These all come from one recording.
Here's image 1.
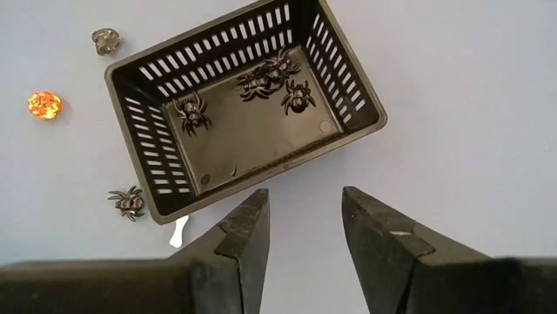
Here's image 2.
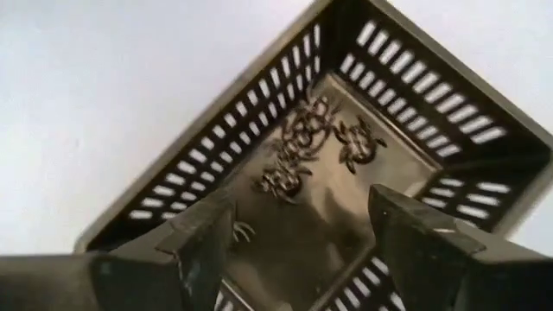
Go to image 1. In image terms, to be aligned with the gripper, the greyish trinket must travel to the right.
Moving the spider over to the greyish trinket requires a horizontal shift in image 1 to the left.
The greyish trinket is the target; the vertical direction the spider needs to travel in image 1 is up.
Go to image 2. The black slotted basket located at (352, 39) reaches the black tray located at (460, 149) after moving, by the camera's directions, 0.053 m right, 0.052 m down and 0.002 m forward.
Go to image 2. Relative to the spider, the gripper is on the left.
